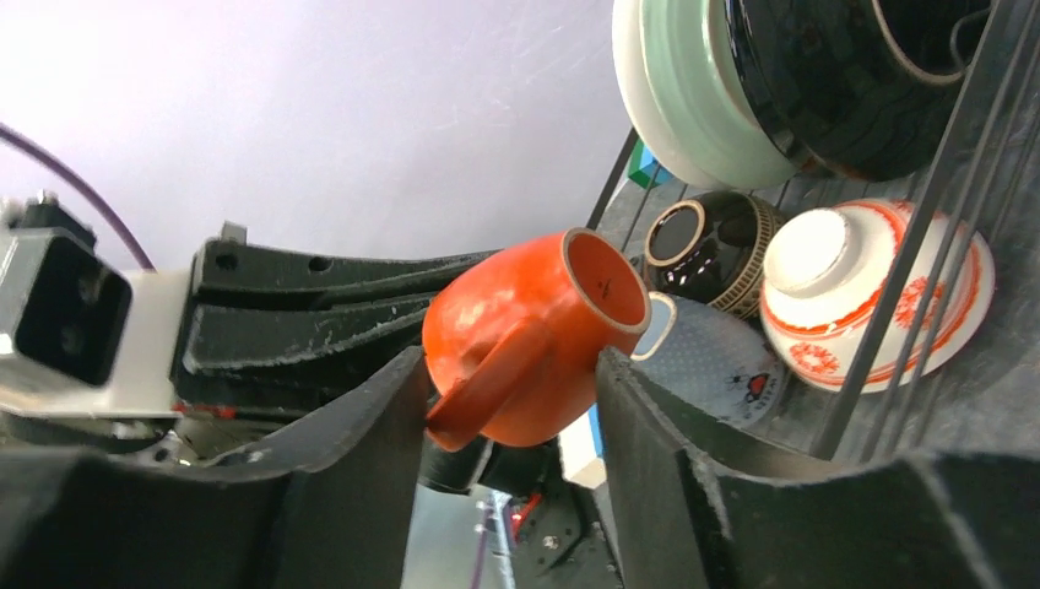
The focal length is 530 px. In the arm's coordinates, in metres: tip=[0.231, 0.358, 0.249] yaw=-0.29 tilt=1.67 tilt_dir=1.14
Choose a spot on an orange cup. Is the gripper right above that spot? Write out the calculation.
Orange cup: at (547, 303)
Going straight down, the gripper lands at: (511, 355)
Gap right in the image ~ 0.017 m
Gap up in the image ~ 0.007 m
Image right, in the arm's axes = (cos(yaw), sin(yaw)) = (cos(-0.29), sin(-0.29)) = (0.958, -0.286)
Image up, in the arm's axes = (-sin(yaw), cos(yaw)) = (0.286, 0.958)
Move = gap right * image right + gap up * image up = 0.017 * (0.958, -0.286) + 0.007 * (0.286, 0.958) = (0.018, 0.002) m
New position = tip + move = (0.231, 0.358) + (0.018, 0.002) = (0.249, 0.360) m
Distance to move = sqrt(0.018**2 + 0.002**2) = 0.018 m
Lined up (within 0.02 m)? 0.018 < 0.02, so yes
